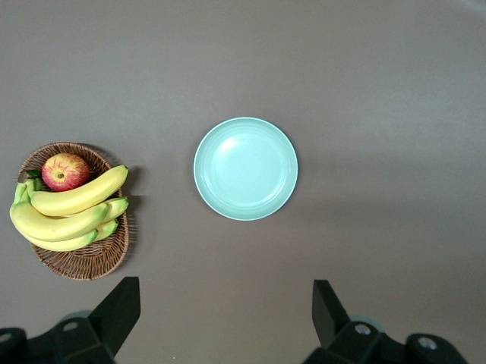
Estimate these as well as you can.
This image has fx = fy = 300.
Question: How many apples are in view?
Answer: One

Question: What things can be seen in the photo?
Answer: Basket, bananas, apple, plate, black gripper fingers

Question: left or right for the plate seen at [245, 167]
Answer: Right

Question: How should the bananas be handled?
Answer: Grip gently to avoid bruising

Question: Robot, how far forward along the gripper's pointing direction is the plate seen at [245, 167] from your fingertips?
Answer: 0.423 m

